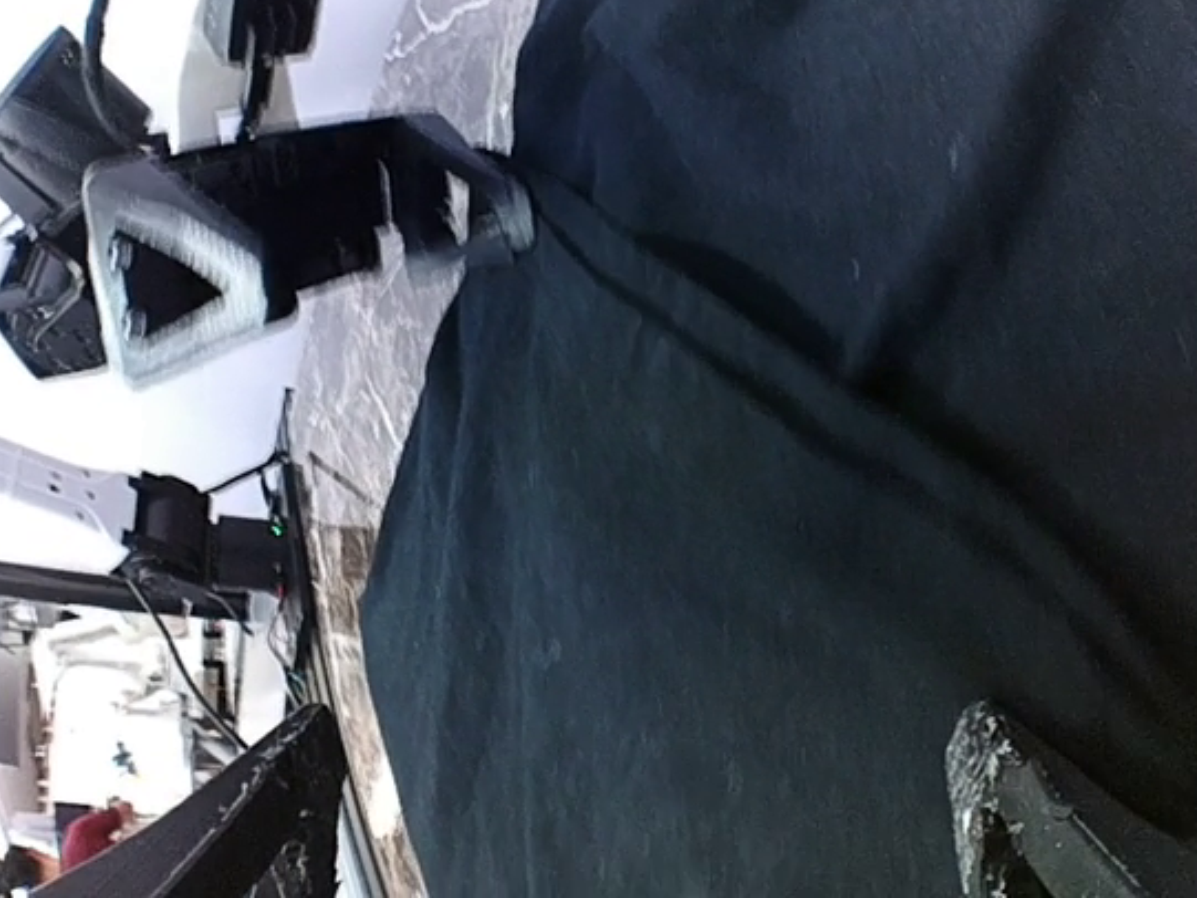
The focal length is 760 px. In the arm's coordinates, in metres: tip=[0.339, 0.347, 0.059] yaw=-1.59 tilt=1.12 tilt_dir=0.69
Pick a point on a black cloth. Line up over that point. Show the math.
Black cloth: pixel (917, 379)
Where the gripper would land: (829, 719)
Error right in the image ≈ 0.021 m
Error up in the image ≈ 0.054 m
Image right, in the arm's axes = (cos(yaw), sin(yaw)) = (cos(-1.59), sin(-1.59)) = (-0.019, -1.000)
Image up, in the arm's axes = (-sin(yaw), cos(yaw)) = (1.000, -0.019)
Move = error right × image right + error up × image up = 0.021 × (-0.019, -1.000) + 0.054 × (1.000, -0.019) = (0.054, -0.022) m
Goal = tip + move = (0.339, 0.347) + (0.054, -0.022) = (0.393, 0.325) m
Distance to move = √(0.054² + (-0.022)²) = 0.058 m
Lined up already (within 0.02 m)? 0.058 ≥ 0.02, so no
